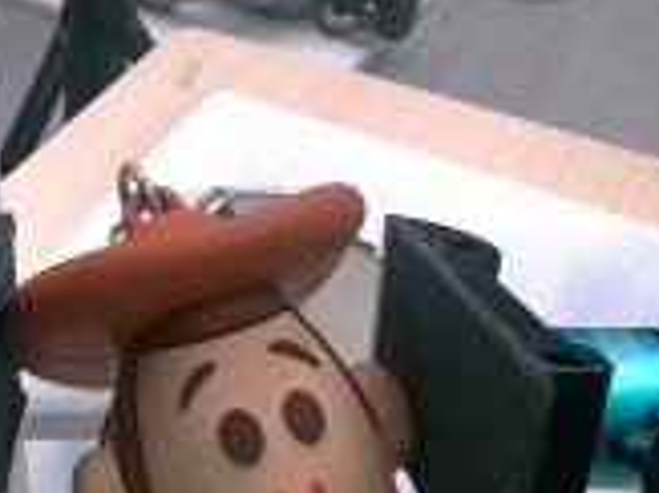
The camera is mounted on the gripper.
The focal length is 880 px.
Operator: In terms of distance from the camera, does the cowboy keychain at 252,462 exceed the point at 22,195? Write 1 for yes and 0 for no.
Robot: 0
